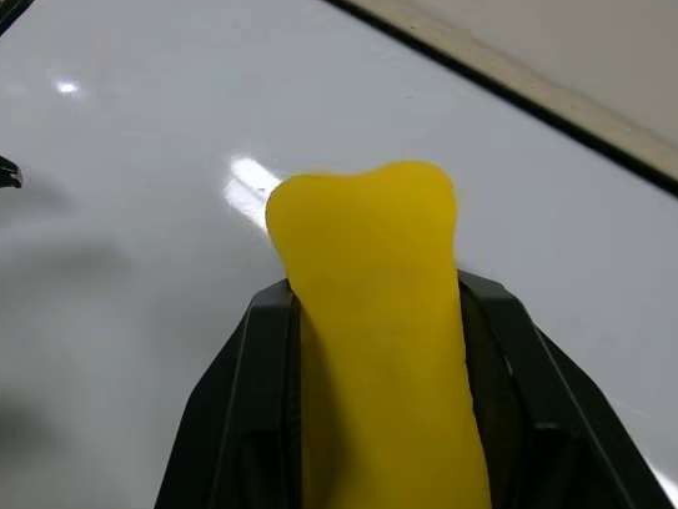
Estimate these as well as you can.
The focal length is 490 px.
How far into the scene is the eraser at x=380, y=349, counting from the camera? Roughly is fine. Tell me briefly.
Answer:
Roughly 3 in from the viewpoint.
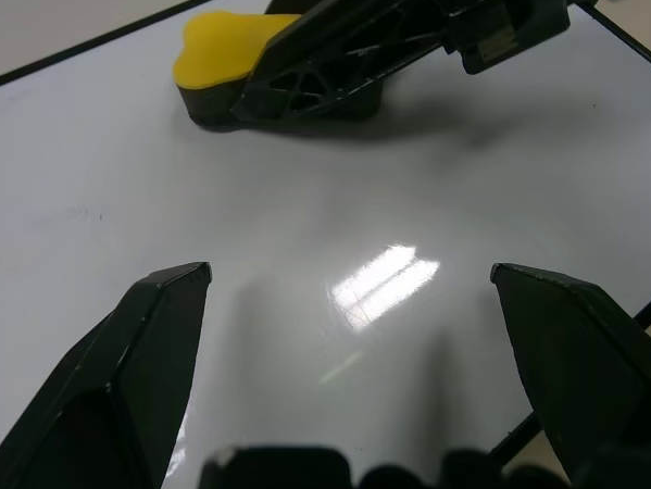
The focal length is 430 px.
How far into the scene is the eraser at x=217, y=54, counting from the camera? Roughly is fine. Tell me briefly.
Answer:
Roughly 5 in from the viewpoint.
